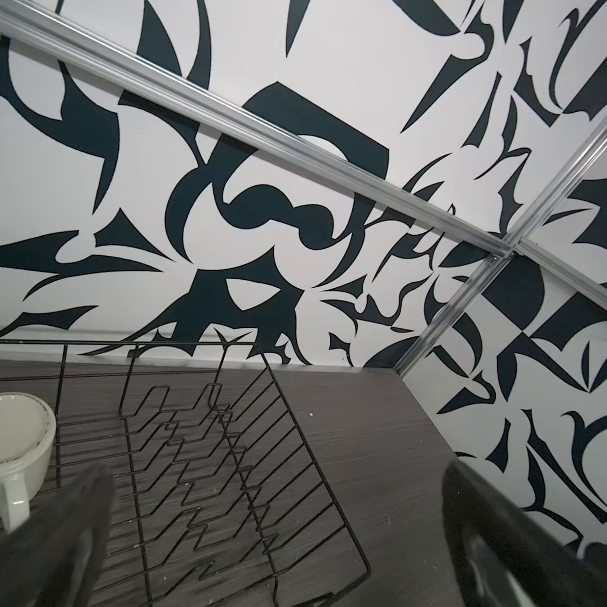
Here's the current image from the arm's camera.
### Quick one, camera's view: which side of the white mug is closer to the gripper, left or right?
Right

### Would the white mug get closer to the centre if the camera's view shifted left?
Yes

